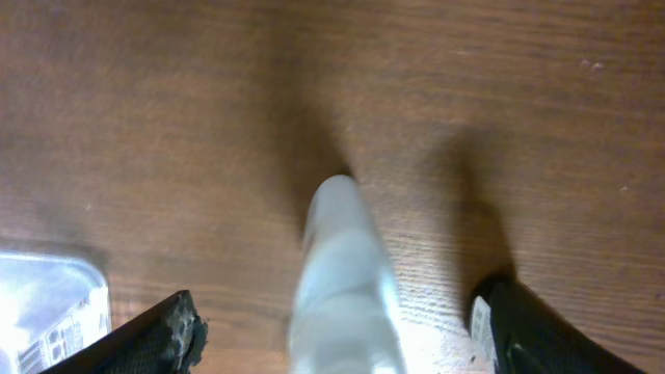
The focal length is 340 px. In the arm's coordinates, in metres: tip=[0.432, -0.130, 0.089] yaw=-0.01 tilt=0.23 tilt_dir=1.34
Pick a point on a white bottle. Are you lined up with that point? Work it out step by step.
White bottle: pixel (343, 334)
Where the gripper would land: (328, 309)
Offset right in the picture ≈ 0.003 m
Offset up in the picture ≈ -0.004 m
Picture right, in the arm's axes = (cos(yaw), sin(yaw)) = (cos(-0.01), sin(-0.01)) = (1.000, -0.010)
Picture up, in the arm's axes = (-sin(yaw), cos(yaw)) = (0.010, 1.000)
Move = offset right × picture right + offset up × picture up = 0.003 × (1.000, -0.010) + (-0.004) × (0.010, 1.000) = (0.003, -0.004) m
Target = tip + move = (0.432, -0.130) + (0.003, -0.004) = (0.435, -0.134) m
Length of the move = √(0.003² + (-0.004)²) = 0.005 m
Lined up (within 0.02 m)? 0.005 < 0.02, so yes
